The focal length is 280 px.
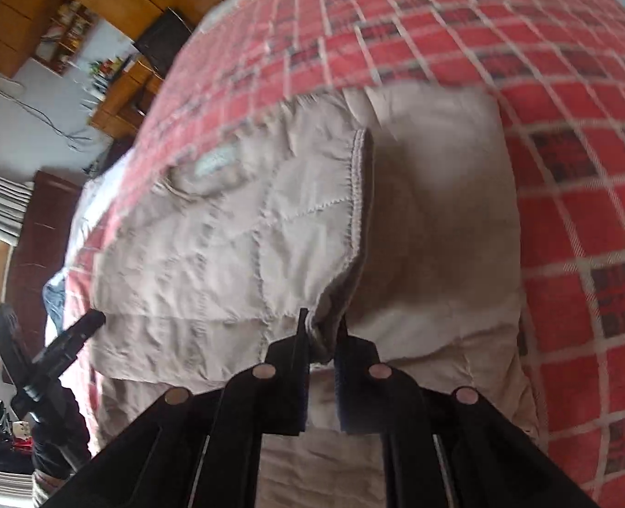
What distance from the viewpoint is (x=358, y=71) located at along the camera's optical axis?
22.5 centimetres

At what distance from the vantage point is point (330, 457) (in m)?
0.14

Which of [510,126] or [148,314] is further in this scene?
[148,314]

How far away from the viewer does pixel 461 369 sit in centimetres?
10.8

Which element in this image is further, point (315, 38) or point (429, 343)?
point (315, 38)

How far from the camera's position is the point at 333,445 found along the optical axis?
0.452 ft

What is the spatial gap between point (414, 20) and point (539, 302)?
29.7cm

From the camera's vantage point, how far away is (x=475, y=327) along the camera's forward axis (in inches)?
4.39

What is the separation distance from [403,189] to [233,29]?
558 millimetres

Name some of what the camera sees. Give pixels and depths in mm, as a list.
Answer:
- quilted jacket (380, 232): 136 mm

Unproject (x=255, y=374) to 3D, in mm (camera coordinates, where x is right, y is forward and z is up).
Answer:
(-17, 76, -35)

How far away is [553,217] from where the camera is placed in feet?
0.40

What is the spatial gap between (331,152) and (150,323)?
21.3 cm

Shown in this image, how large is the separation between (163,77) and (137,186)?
1.87 meters

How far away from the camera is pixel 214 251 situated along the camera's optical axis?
203mm

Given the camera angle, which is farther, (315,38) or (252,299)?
(315,38)

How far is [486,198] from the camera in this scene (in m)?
0.12

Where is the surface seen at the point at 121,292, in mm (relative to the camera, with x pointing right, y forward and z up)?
(-208, 257, -44)
